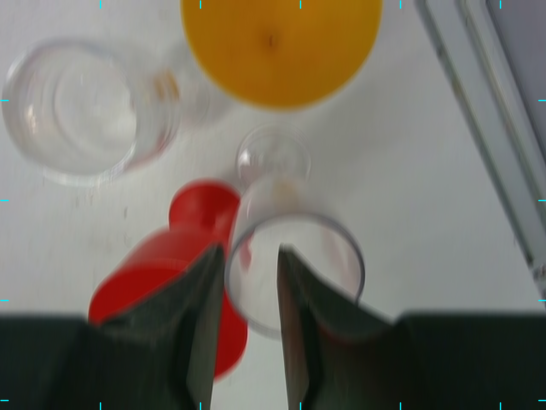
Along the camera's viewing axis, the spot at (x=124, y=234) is 35.3 cm out.
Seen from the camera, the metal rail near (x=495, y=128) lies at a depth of 35.3 cm.
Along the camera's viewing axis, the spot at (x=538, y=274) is 40.7 cm out.
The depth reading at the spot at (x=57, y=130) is 15.3 cm.
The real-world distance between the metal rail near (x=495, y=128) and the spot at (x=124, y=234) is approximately 36.6 cm.
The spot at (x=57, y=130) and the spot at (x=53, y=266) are 26.1 cm apart.
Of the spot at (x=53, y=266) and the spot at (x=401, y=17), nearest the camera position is the spot at (x=401, y=17).
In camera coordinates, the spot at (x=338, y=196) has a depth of 35.4 cm.
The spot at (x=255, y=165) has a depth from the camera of 33.8 cm.
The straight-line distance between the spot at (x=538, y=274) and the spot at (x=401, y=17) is 30.8 cm.
